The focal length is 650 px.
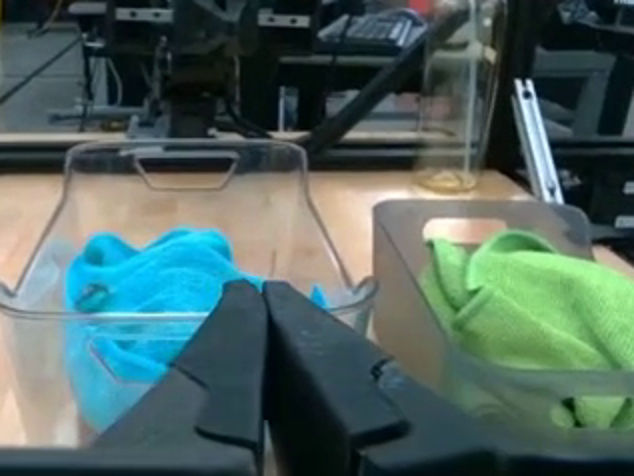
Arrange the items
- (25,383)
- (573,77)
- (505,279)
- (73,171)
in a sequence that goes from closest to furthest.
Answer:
1. (25,383)
2. (505,279)
3. (73,171)
4. (573,77)

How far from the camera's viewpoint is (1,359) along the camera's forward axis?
390 mm

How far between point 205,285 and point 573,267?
0.642 feet

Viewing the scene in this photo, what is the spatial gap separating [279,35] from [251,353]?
54.9cm

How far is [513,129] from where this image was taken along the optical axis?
782mm

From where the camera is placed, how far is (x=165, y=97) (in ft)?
2.232

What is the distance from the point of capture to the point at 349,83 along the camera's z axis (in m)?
1.171

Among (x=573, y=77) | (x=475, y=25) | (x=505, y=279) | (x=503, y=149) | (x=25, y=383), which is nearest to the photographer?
(x=25, y=383)

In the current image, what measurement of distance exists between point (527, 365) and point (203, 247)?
0.191 metres

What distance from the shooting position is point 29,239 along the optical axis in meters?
0.555

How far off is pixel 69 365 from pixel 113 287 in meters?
0.108

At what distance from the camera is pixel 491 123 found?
0.754 metres

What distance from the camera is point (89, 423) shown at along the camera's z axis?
27.9cm

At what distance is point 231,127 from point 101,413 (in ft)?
1.768

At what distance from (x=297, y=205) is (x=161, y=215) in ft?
0.361

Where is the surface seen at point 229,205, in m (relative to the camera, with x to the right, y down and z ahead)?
(-0.071, -0.026, 0.513)

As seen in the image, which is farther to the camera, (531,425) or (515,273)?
(515,273)

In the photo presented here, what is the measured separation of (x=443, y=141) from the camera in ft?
2.441

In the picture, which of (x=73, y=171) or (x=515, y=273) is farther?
(x=73, y=171)

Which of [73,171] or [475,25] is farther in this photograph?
[475,25]

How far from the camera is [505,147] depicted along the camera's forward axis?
0.794 metres

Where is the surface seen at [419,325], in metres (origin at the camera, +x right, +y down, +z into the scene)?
(0.049, 0.043, 0.340)

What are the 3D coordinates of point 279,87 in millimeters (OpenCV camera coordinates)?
(-71, -270, 1154)
